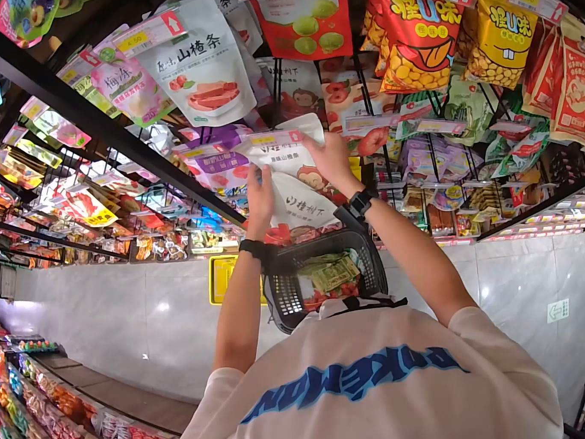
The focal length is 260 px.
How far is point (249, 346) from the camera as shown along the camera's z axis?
0.419 m

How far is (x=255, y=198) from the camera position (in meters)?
0.553

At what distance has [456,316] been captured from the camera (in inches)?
11.32

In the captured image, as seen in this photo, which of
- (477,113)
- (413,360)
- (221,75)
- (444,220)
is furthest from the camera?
(444,220)

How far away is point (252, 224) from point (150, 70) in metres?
0.358

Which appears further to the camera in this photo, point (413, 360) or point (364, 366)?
point (364, 366)

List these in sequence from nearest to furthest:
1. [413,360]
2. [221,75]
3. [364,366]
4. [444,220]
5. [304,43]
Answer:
[413,360] < [364,366] < [221,75] < [304,43] < [444,220]

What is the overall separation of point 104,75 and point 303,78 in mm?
482

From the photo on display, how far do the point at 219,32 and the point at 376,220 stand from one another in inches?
15.30

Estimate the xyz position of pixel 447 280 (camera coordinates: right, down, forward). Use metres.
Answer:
(0.241, 0.090, 0.349)

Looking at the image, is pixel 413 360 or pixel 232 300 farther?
pixel 232 300

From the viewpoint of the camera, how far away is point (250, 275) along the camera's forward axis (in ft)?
1.599

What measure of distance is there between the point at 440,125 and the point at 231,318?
526 mm

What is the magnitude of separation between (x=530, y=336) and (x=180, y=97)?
2132 millimetres

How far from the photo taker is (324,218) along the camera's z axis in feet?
2.038

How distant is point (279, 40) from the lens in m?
0.418

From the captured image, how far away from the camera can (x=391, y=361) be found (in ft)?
0.818

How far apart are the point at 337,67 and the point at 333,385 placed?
25.09 inches

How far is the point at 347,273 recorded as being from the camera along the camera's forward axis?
140.8 centimetres

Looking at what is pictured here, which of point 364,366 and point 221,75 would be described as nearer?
point 364,366

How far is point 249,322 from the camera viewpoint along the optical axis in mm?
441

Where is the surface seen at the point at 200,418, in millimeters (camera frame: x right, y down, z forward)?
(-116, 242, 241)

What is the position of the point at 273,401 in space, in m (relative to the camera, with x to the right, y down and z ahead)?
(-0.023, 0.210, 0.252)
